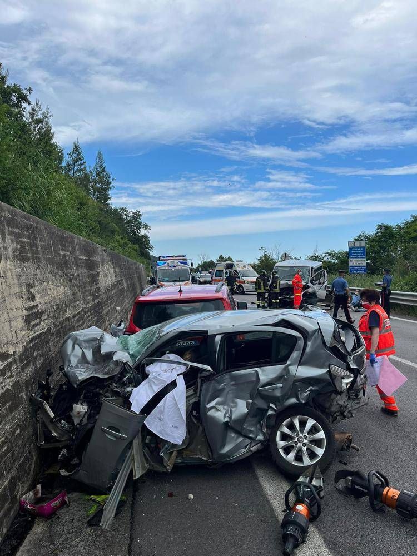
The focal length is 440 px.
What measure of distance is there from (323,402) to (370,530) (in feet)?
4.13

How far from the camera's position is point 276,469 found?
4219mm

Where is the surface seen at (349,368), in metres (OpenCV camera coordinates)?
(1.40, 0.90, 4.36)

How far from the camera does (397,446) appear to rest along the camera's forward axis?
180 inches

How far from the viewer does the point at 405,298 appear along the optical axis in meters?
16.9

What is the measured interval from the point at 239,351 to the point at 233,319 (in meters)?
0.38

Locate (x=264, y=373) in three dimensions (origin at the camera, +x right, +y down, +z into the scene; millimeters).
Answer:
(529, 909, 4168)

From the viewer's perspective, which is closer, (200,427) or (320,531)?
(320,531)

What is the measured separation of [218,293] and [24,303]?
8.55 ft

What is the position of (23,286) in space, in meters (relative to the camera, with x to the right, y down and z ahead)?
(-1.88, 0.08, 4.47)

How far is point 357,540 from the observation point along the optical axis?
307 centimetres

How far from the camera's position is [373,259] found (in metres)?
55.4

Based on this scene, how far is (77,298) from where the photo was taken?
741 cm

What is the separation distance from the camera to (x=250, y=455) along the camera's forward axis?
4.04m

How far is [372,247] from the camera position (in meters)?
56.2

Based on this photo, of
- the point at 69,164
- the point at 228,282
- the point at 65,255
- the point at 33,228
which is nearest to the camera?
the point at 33,228

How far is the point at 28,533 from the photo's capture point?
3375 mm

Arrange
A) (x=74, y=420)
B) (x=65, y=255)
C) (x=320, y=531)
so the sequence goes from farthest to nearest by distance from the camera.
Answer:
(x=65, y=255) → (x=74, y=420) → (x=320, y=531)

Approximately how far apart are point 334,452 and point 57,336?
352 cm

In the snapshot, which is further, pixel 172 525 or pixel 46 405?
pixel 46 405

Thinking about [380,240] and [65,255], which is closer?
[65,255]

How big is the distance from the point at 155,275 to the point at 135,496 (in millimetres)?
16677

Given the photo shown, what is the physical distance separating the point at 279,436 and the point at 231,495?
679mm
